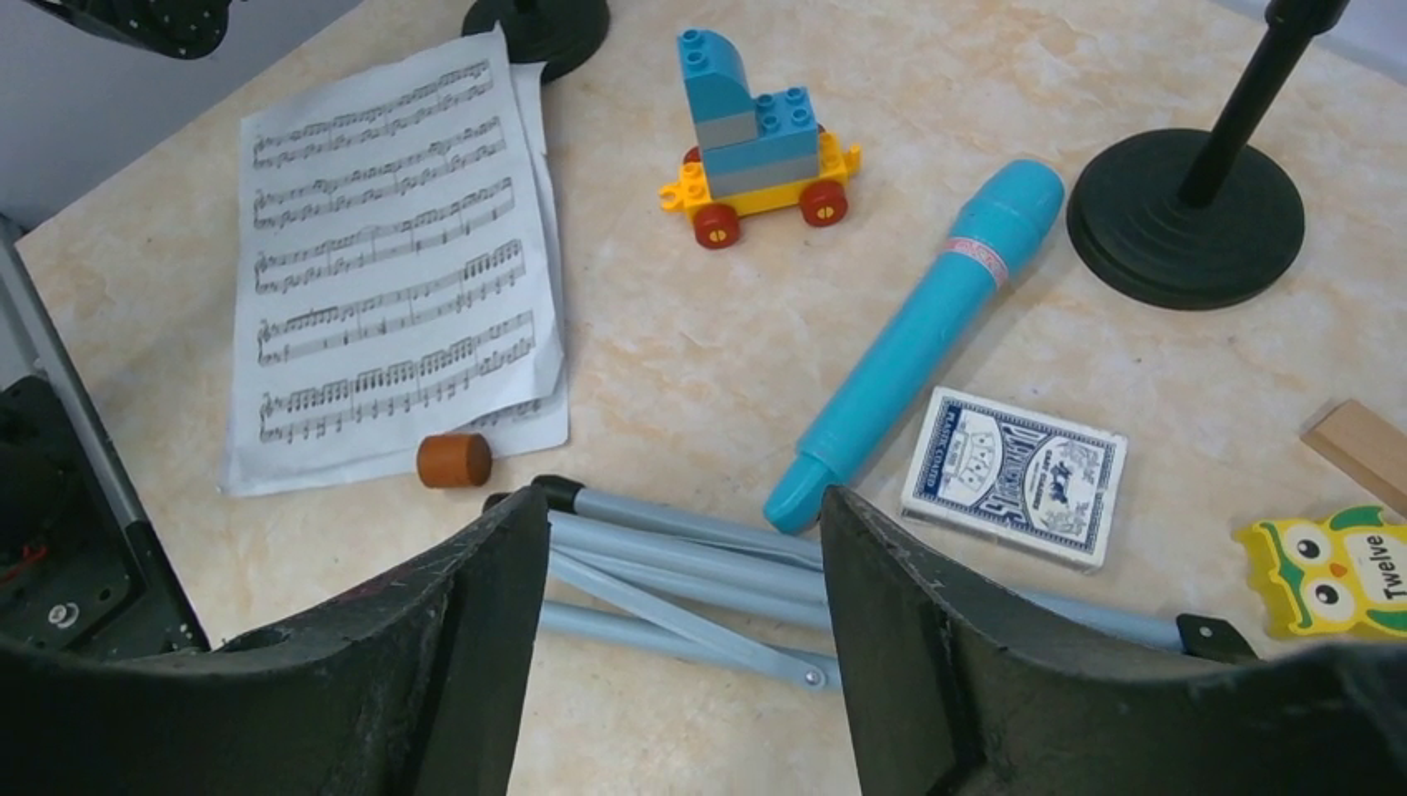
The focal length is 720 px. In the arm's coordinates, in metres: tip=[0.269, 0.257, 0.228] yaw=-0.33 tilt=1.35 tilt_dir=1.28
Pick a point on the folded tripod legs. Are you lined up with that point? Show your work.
Folded tripod legs: at (699, 571)
Going straight down, the gripper lands at: (754, 642)
Gap right in the picture ~ -0.021 m
Gap up in the picture ~ 0.028 m
Picture right, in the arm's axes = (cos(yaw), sin(yaw)) = (cos(-0.33), sin(-0.33)) = (0.946, -0.324)
Picture up, in the arm's axes = (-sin(yaw), cos(yaw)) = (0.324, 0.946)
Move = gap right * picture right + gap up * picture up = -0.021 * (0.946, -0.324) + 0.028 * (0.324, 0.946) = (-0.011, 0.033) m
New position = tip + move = (0.269, 0.257) + (-0.011, 0.033) = (0.258, 0.290) m
Distance to move = sqrt((-0.011)**2 + 0.033**2) = 0.035 m
Lined up (within 0.02 m)? 0.035 >= 0.02, so no
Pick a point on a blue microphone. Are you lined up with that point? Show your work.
Blue microphone: at (921, 340)
Going straight down, the gripper lands at: (754, 642)
Gap right in the picture ~ 0.087 m
Gap up in the picture ~ 0.141 m
Picture right, in the arm's axes = (cos(yaw), sin(yaw)) = (cos(-0.33), sin(-0.33)) = (0.946, -0.324)
Picture up, in the arm's axes = (-sin(yaw), cos(yaw)) = (0.324, 0.946)
Move = gap right * picture right + gap up * picture up = 0.087 * (0.946, -0.324) + 0.141 * (0.324, 0.946) = (0.128, 0.105) m
New position = tip + move = (0.269, 0.257) + (0.128, 0.105) = (0.397, 0.362) m
Distance to move = sqrt(0.128**2 + 0.105**2) = 0.166 m
Lined up (within 0.02 m)? 0.166 >= 0.02, so no
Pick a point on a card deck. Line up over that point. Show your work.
Card deck: at (1014, 471)
Going straight down, the gripper lands at: (754, 642)
Gap right in the picture ~ 0.123 m
Gap up in the picture ~ 0.076 m
Picture right, in the arm's axes = (cos(yaw), sin(yaw)) = (cos(-0.33), sin(-0.33)) = (0.946, -0.324)
Picture up, in the arm's axes = (-sin(yaw), cos(yaw)) = (0.324, 0.946)
Move = gap right * picture right + gap up * picture up = 0.123 * (0.946, -0.324) + 0.076 * (0.324, 0.946) = (0.141, 0.032) m
New position = tip + move = (0.269, 0.257) + (0.141, 0.032) = (0.410, 0.289) m
Distance to move = sqrt(0.141**2 + 0.032**2) = 0.145 m
Lined up before the move (within 0.02 m)? 0.145 >= 0.02, so no
